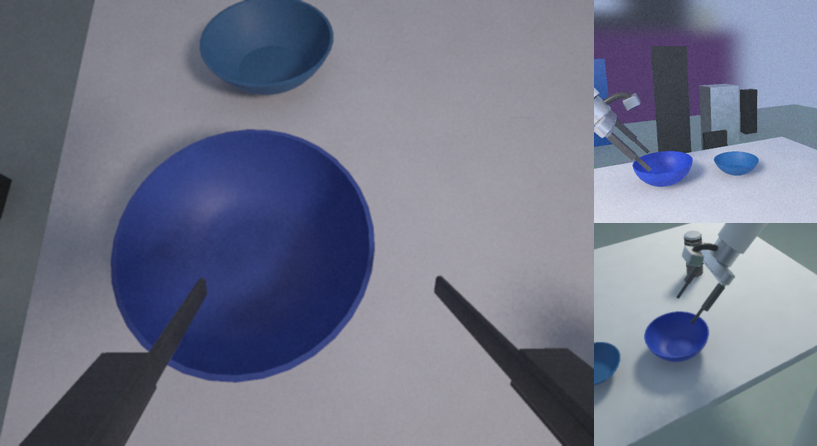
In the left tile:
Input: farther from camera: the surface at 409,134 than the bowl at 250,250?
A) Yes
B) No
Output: A
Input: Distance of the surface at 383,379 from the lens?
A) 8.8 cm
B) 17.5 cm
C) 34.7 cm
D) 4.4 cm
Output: B
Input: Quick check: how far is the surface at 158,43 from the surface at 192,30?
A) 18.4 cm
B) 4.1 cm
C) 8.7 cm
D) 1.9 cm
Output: B
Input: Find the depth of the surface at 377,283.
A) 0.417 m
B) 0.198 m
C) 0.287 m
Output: B
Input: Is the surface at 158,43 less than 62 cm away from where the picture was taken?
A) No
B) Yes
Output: B
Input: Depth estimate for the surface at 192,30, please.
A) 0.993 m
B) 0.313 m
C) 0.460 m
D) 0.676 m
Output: B
